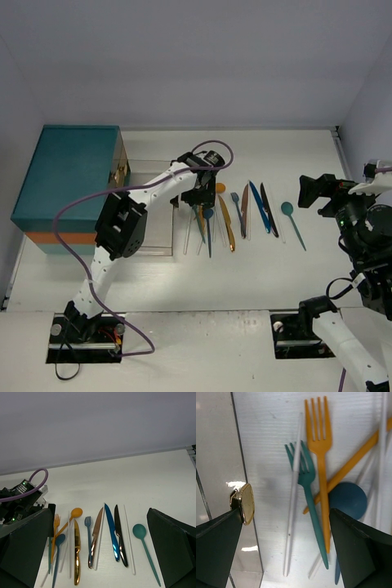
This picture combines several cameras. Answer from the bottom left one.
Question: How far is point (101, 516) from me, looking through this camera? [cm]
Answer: About 57.7 centimetres.

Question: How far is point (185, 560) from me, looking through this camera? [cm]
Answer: About 8.2 centimetres.

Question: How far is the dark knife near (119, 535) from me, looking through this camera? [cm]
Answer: About 52.0 centimetres.

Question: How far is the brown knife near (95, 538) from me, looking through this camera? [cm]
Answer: About 53.0 centimetres.

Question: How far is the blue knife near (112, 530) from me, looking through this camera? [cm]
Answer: About 53.4 centimetres.

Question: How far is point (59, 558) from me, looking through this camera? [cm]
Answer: About 51.9 centimetres.

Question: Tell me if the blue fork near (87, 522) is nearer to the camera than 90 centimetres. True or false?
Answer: True.

